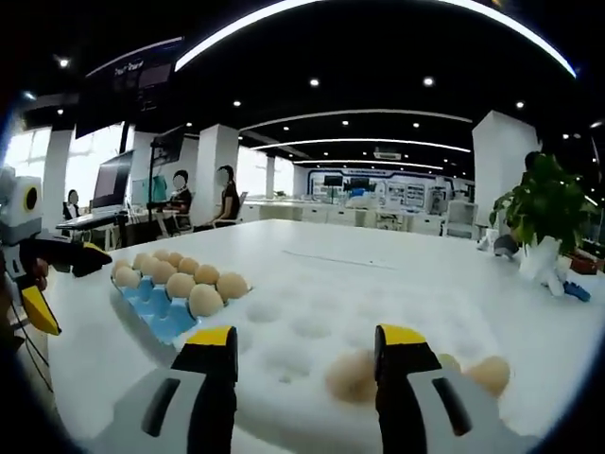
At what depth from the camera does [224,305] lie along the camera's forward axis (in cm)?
20.0

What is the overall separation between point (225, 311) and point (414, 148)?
6.322m

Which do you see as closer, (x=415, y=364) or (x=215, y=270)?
(x=415, y=364)

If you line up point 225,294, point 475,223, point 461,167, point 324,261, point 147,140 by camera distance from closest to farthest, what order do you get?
point 225,294 → point 324,261 → point 475,223 → point 147,140 → point 461,167

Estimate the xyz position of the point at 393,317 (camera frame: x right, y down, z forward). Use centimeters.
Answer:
(9.5, 8.9, 18.9)

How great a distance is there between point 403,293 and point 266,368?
20.8cm

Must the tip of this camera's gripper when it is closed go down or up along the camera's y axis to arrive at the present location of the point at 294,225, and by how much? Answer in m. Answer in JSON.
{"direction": "up", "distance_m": 0.101}

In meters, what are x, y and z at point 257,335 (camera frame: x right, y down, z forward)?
(-0.043, 0.089, 0.157)

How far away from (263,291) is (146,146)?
523.9 centimetres

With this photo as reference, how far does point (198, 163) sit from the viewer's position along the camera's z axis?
4091mm

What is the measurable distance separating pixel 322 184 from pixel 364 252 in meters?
5.534

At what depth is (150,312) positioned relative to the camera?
16.6cm

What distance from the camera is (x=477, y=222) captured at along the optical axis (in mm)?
2034

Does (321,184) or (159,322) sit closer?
(159,322)

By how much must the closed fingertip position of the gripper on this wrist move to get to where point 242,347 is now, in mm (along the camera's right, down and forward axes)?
(-63, 37, 11)

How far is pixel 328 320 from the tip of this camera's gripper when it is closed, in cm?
6.9

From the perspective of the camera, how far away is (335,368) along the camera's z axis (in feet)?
0.398

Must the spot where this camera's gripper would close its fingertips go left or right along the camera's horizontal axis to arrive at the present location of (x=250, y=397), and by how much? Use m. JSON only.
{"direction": "left", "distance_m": 0.047}

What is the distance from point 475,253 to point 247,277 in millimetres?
767

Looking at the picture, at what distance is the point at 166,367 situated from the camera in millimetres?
120

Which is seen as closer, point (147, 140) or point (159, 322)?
point (159, 322)

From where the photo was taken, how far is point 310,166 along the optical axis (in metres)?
6.042

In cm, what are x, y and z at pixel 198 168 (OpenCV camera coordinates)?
(-256.5, -158.4, 411.6)

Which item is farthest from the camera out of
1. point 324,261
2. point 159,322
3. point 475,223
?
point 475,223

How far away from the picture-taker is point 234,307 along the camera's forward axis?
197mm

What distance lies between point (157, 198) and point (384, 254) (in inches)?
73.82

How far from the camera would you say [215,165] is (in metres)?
3.946
